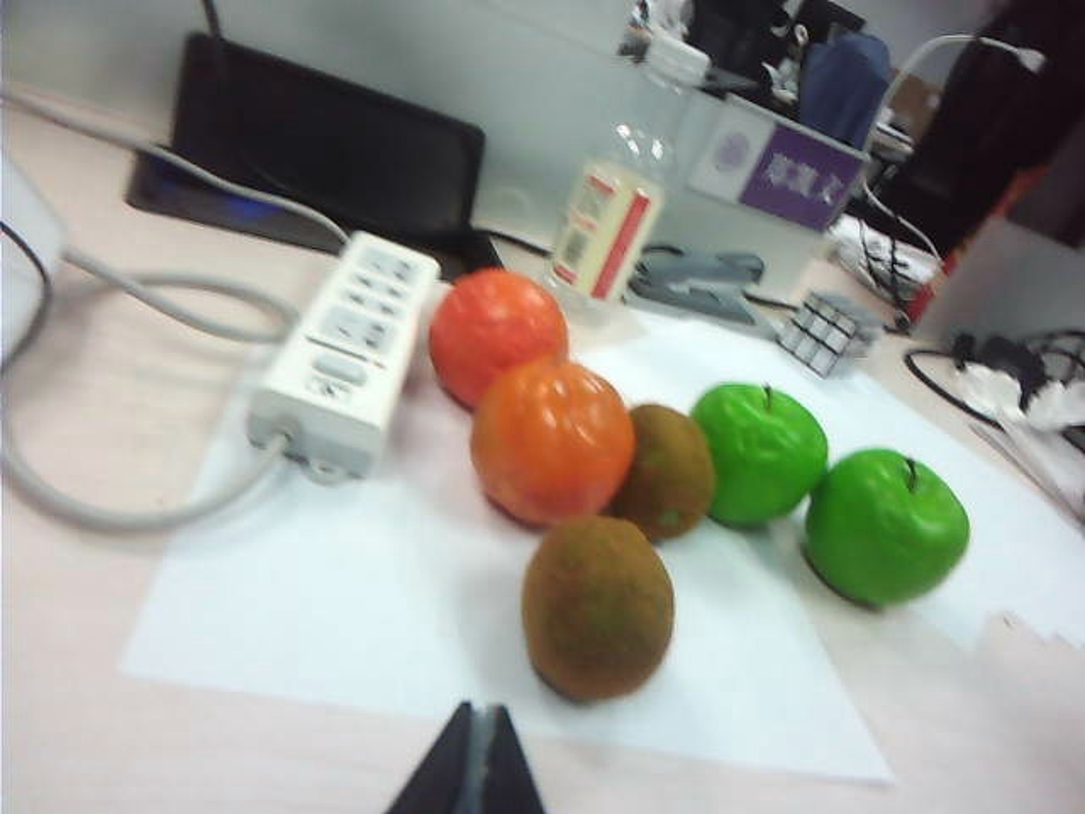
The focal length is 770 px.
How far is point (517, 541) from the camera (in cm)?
35.4
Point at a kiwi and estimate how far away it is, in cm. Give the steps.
Location: (597, 609)
Edge pixels: (598, 518), (598, 699)
Size in the image = 699 - 518 = 181 px
Real size ≈ 6.5 cm
Distance = focal length · real size / size in the image = 770 · 6.5 / 181 = 27.7 cm
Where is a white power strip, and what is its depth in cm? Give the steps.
Location: (329, 390)
Edge pixels: (295, 329), (402, 382)
Size in the image = √((402 - 295)² + (382 - 329)²) = 119 px
Real size ≈ 5.6 cm
Distance = focal length · real size / size in the image = 770 · 5.6 / 119 = 36.2 cm
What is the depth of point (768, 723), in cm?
32.4
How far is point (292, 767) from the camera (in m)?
0.23
